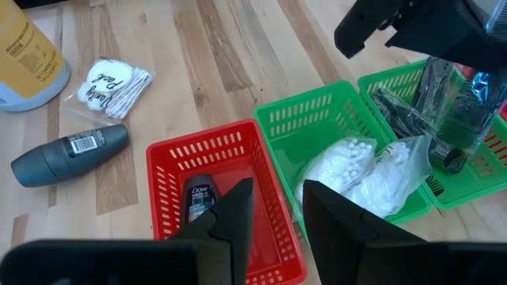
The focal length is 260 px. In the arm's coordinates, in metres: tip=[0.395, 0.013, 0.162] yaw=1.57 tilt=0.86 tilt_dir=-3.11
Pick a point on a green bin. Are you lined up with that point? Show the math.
Green bin: pixel (305, 121)
Where the gripper would land, going straight down: (271, 243)
Offset right in the image: about 0.044 m
Offset up in the image: about 0.136 m
Image right, in the arm's axes = (cos(yaw), sin(yaw)) = (cos(1.57), sin(1.57)) = (0.001, 1.000)
Image up, in the arm's axes = (-sin(yaw), cos(yaw)) = (-1.000, 0.001)
Move = offset right * image right + offset up * image up = 0.044 * (0.001, 1.000) + 0.136 * (-1.000, 0.001) = (-0.136, 0.044) m
New position = tip + move = (0.395, 0.013) + (-0.136, 0.044) = (0.259, 0.057) m
Distance to move = sqrt((-0.136)^2 + 0.044^2) = 0.143 m
Lined up (within 0.02 m)? 0.143 >= 0.02, so no
